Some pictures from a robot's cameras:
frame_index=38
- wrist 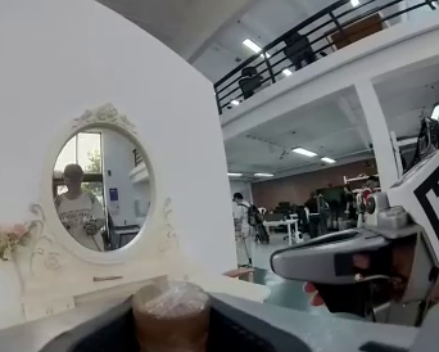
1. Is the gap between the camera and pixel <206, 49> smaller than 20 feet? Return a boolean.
true
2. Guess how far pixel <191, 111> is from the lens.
Somewhere near 4.1 feet.
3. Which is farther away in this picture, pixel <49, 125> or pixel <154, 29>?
Pixel <154, 29> is farther.
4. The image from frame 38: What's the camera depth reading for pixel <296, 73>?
9.5 feet or so.
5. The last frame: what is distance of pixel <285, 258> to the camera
Roughly 0.6 feet.
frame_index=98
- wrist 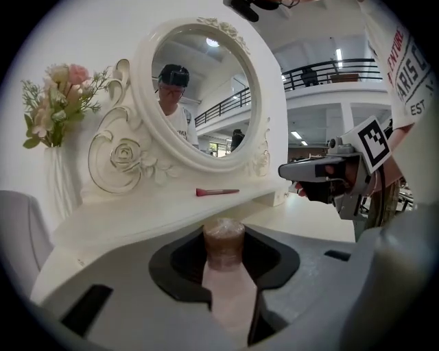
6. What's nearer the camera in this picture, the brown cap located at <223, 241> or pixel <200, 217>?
The brown cap located at <223, 241> is closest.
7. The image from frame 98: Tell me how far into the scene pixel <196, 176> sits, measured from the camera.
Estimated at 0.9 feet.
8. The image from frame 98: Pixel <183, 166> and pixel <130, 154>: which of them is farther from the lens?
Looks like pixel <183, 166>.
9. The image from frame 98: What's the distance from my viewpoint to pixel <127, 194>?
That's 0.6 feet.
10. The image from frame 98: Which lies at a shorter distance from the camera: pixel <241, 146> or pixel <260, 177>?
Closer: pixel <241, 146>
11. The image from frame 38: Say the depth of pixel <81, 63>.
It's roughly 2.4 feet from the lens.
